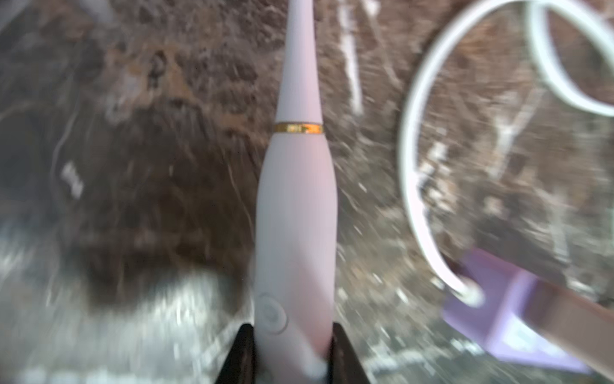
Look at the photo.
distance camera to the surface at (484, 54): 6.2 in
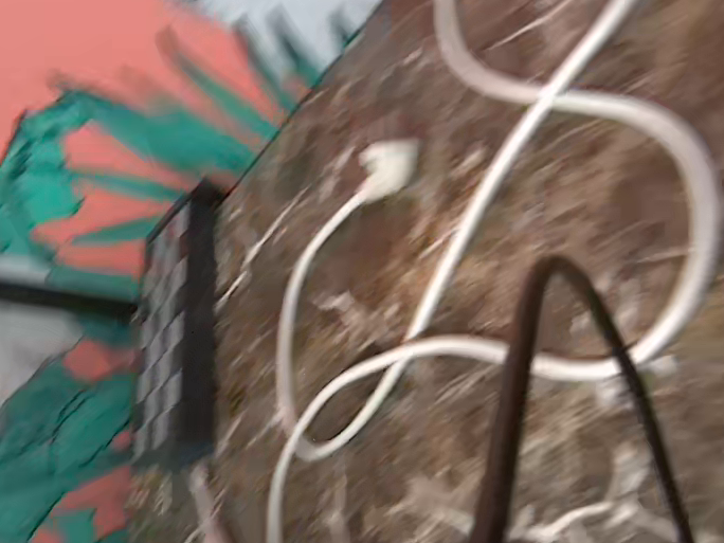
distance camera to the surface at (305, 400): 21.3 in
